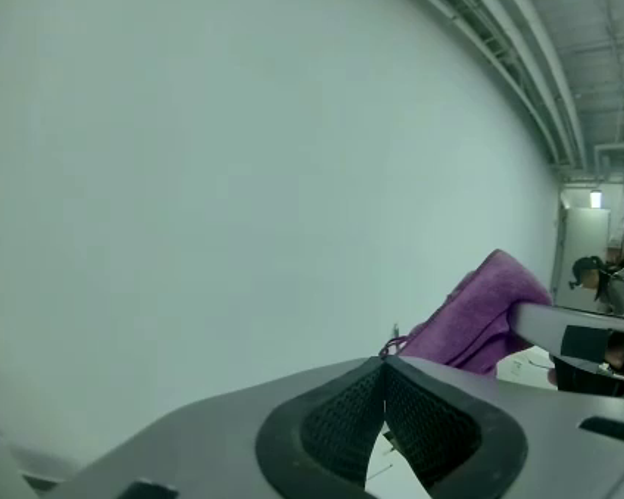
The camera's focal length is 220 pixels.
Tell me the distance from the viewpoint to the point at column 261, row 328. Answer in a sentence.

The range from the camera to the point at column 261, row 328 is 72.9 centimetres.

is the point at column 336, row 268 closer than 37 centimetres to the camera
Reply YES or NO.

NO

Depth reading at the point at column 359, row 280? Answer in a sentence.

As far as I can tell, the point at column 359, row 280 is 84.2 centimetres from the camera.

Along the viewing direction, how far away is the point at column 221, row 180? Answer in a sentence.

The point at column 221, row 180 lies at roughly 62.2 centimetres from the camera.

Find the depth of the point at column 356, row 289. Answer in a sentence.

From the lens, the point at column 356, row 289 is about 84.4 centimetres away.

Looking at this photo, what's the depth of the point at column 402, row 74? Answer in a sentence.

From the viewpoint of this photo, the point at column 402, row 74 is 75.7 centimetres away.

